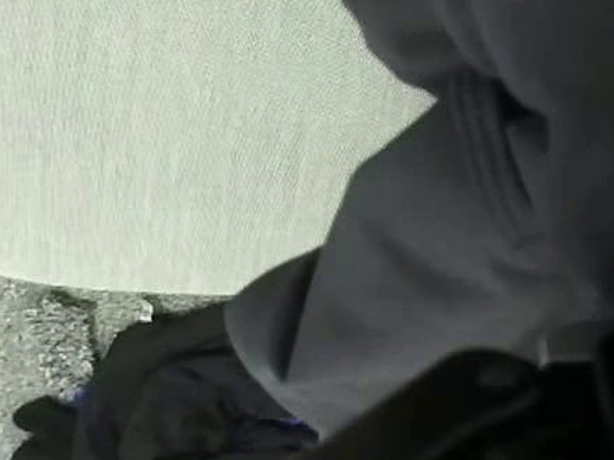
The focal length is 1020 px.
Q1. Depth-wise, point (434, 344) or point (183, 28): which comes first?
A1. point (434, 344)

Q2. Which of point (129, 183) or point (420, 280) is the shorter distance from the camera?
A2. point (420, 280)

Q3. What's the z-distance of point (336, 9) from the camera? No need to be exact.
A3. 81 cm

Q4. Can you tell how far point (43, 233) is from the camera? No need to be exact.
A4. 93 cm

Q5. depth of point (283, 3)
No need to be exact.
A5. 81 cm

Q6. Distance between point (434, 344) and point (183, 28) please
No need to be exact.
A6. 69 cm

